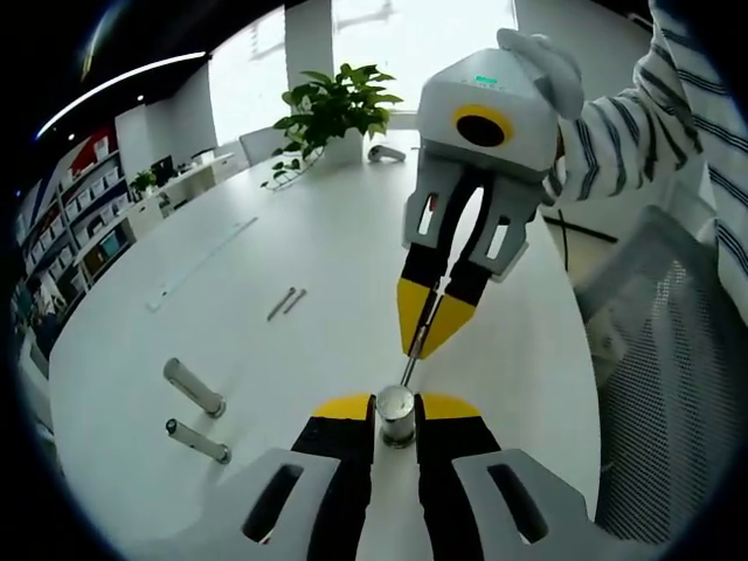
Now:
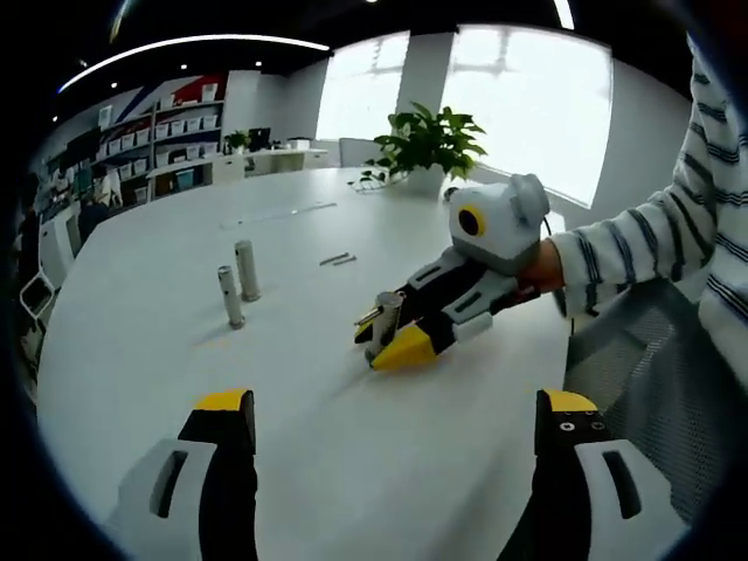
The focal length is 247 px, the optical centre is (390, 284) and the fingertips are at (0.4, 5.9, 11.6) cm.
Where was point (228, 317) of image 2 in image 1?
[209, 456]
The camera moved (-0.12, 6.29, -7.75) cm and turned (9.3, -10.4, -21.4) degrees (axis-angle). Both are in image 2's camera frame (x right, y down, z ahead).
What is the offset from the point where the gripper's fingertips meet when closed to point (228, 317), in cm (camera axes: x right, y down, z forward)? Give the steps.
Same point in image 1: (209, 456)
Lens distortion: too large to triangulate
Depth by eye ≈ 21.7 cm
Right of the camera ≈ -16.9 cm
Down from the camera ≈ 3.4 cm
Offset = (right, down, depth) − fingertips = (-16.9, 3.4, 21.7) − (0.4, 5.9, 11.6) = (-17.3, -2.5, 10.1) cm
Between the fingers? no
